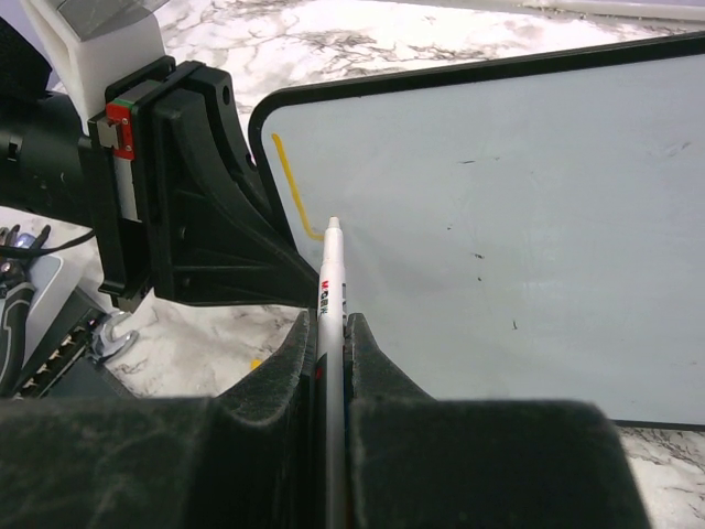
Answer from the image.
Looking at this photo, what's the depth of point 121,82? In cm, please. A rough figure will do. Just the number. 16
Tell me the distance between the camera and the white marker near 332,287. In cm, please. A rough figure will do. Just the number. 15
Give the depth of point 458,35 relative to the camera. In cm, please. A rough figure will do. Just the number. 47
